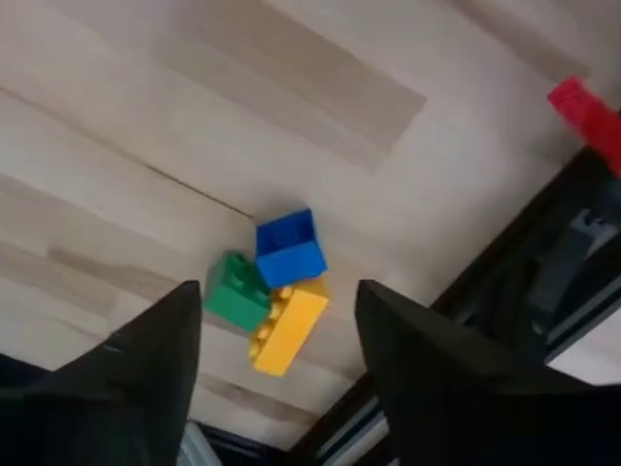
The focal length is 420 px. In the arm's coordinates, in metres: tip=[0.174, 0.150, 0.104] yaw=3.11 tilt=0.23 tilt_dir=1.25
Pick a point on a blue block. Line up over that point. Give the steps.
Blue block: at (290, 253)
Where the gripper would land: (287, 140)
Gap right in the image ≈ 0.003 m
Gap up in the image ≈ -0.045 m
Image right, in the arm's axes = (cos(yaw), sin(yaw)) = (cos(3.11), sin(3.11)) = (-1.000, 0.032)
Image up, in the arm's axes = (-sin(yaw), cos(yaw)) = (-0.032, -1.000)
Move = gap right × image right + gap up × image up = 0.003 × (-1.000, 0.032) + (-0.045) × (-0.032, -1.000) = (-0.002, 0.045) m
Target = tip + move = (0.174, 0.150) + (-0.002, 0.045) = (0.172, 0.195) m
Length of the move = √((-0.002)² + 0.045²) = 0.045 m
Lined up before moving (within 0.02 m)? 0.045 ≥ 0.02, so no
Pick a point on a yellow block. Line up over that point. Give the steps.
Yellow block: at (298, 299)
Where the gripper would land: (287, 140)
Gap right in the image ≈ 0.009 m
Gap up in the image ≈ -0.073 m
Image right, in the arm's axes = (cos(yaw), sin(yaw)) = (cos(3.11), sin(3.11)) = (-1.000, 0.032)
Image up, in the arm's axes = (-sin(yaw), cos(yaw)) = (-0.032, -1.000)
Move = gap right × image right + gap up × image up = 0.009 × (-1.000, 0.032) + (-0.073) × (-0.032, -1.000) = (-0.007, 0.073) m
Target = tip + move = (0.174, 0.150) + (-0.007, 0.073) = (0.167, 0.223) m
Length of the move = √((-0.007)² + 0.073²) = 0.073 m
Lined up before moving (within 0.02 m)? 0.073 ≥ 0.02, so no
